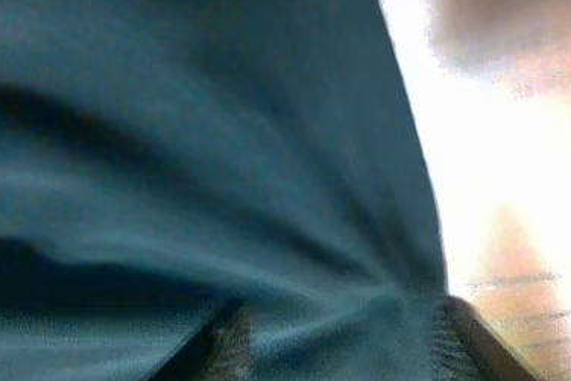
**Gripper needs to face the fabric at 141,160. What's the shift across and up/down (meters)?**
0.051 left / 0.018 up

